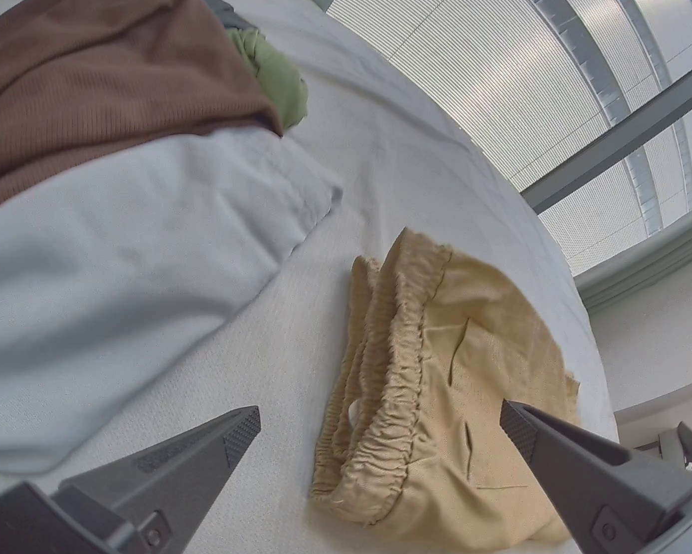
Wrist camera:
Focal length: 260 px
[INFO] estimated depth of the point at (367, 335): 0.132 metres
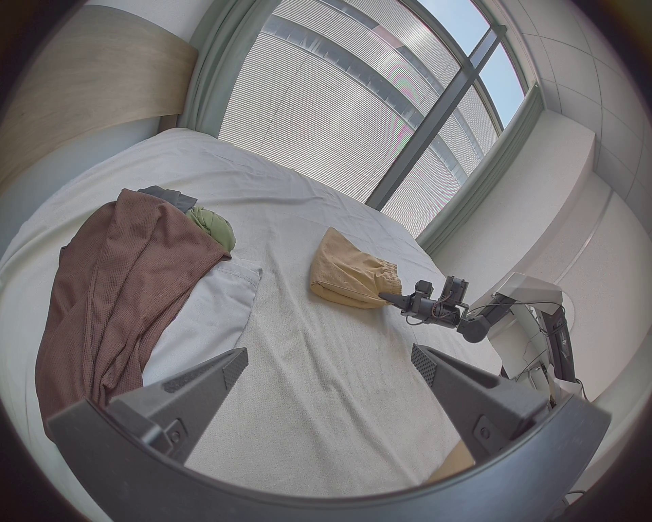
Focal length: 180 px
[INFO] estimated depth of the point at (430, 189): 1.499 metres
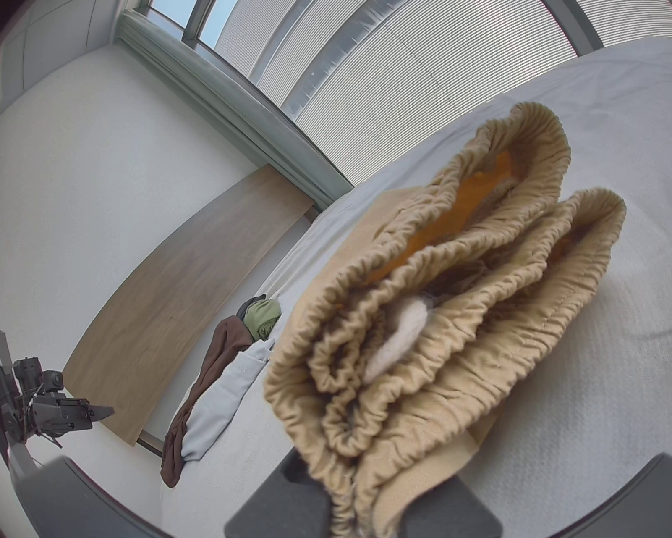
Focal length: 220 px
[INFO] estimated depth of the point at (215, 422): 0.285 metres
